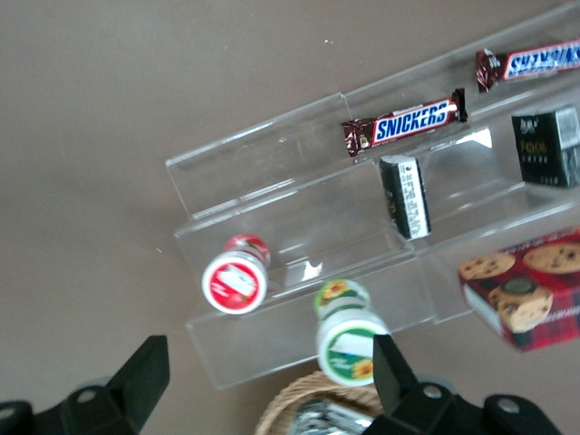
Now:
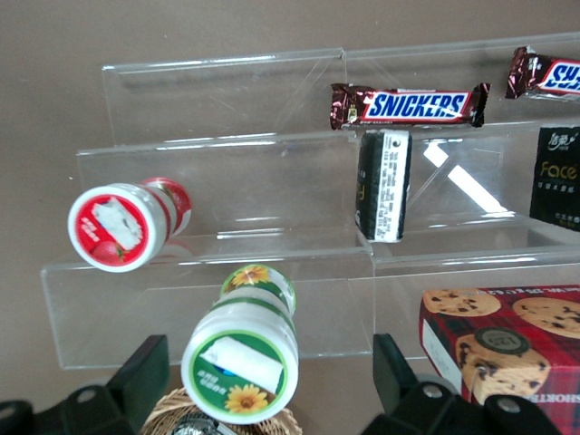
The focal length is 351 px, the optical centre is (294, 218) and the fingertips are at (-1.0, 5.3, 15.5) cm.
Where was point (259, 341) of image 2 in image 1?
[363, 330]
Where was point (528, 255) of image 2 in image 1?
[528, 215]
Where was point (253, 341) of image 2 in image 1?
[359, 332]
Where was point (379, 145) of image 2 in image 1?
[396, 173]
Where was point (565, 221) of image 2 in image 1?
[549, 183]
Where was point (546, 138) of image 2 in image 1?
[517, 124]
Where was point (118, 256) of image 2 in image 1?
[242, 301]
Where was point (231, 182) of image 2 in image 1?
[290, 223]
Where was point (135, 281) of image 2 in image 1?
[252, 315]
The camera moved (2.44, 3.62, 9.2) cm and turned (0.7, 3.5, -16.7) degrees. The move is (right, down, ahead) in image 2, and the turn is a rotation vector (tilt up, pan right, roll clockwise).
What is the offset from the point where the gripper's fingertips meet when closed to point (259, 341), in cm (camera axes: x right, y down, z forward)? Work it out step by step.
Same point in image 1: (363, 330)
Lens distortion: small
With the camera's turn undone = (363, 330) rotated by (-0.7, -3.5, 16.7) degrees = (306, 346)
Disparity in x = 306 − 259 = 47 px
Pixels from centre = 306 − 294 = 12 px
Depth = (focal length × move right − pixels from centre × move ahead) / disparity = (351 × 2.44 − 12 × 9.2) / 47 = (856.44 − 110.4) / 47 = 746.04 / 47 = 15.9 cm
Right of the camera = (x − centre x) × depth / focal length = (259 − 294) × 15.9 / 351 = -1.6 cm
Down from the camera = (y − centre y) × depth / focal length = (341 − 218) × 15.9 / 351 = 5.6 cm
Offset = (right, down, depth) − fingertips = (-1.6, 5.6, 15.9) − (-1.0, 5.3, 15.5) = (-0.6, 0.3, 0.4) cm
Between the fingers? yes
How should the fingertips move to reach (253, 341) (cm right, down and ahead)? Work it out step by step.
Same point in image 1: (359, 332)
Lens distortion: small
With the camera's turn undone = (359, 332) rotated by (-0.7, -3.5, 16.7) degrees = (302, 347)
Disparity in x = 302 − 253 = 49 px
Pixels from centre = 302 − 294 = 8 px
Depth = (focal length × move right − pixels from centre × move ahead) / disparity = (351 × 2.44 − 8 × 9.2) / 49 = (856.44 − 73.6) / 49 = 782.84 / 49 = 16.0 cm
Right of the camera = (x − centre x) × depth / focal length = (253 − 294) × 16.0 / 351 = -1.9 cm
Down from the camera = (y − centre y) × depth / focal length = (341 − 218) × 16.0 / 351 = 5.6 cm
Offset = (right, down, depth) − fingertips = (-1.9, 5.6, 16.0) − (-1.0, 5.3, 15.5) = (-0.9, 0.3, 0.5) cm
Between the fingers? yes
